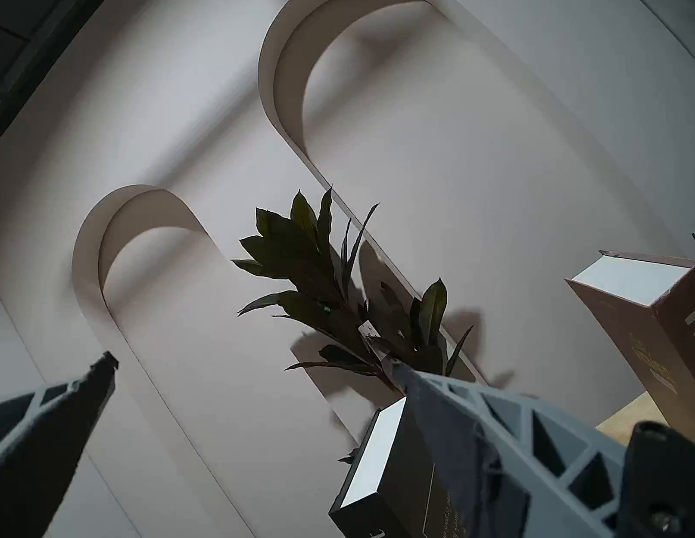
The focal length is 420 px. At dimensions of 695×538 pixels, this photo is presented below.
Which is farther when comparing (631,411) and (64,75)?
(64,75)

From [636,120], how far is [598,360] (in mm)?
850

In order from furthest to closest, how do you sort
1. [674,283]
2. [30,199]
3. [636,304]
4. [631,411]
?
[30,199], [631,411], [636,304], [674,283]

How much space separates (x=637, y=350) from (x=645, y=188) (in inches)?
52.54

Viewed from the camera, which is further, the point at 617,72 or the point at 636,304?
the point at 617,72

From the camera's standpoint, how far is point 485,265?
1.662 metres

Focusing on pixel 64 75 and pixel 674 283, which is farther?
pixel 64 75

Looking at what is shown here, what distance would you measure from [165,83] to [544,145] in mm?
1550

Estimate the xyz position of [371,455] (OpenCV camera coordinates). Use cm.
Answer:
(2.0, 13.6, 30.9)

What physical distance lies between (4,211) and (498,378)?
252.5 centimetres

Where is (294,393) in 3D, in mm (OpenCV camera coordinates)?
(-216, 541, 1805)

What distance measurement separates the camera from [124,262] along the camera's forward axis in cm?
196.2

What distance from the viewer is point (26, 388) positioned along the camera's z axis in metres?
1.711

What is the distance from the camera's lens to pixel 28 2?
2.774 meters

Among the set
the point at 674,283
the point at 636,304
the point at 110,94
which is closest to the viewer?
the point at 674,283

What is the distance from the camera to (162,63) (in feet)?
5.471

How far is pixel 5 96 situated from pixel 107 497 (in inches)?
84.97

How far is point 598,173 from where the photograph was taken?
154.5 centimetres

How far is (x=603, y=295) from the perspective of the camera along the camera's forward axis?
30.5 centimetres

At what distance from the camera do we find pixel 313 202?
1572 mm

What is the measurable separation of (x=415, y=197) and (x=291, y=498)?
1419mm

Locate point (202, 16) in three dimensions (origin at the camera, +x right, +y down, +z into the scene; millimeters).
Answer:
(-587, -1086, 1624)

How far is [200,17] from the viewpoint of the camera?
64.09 inches
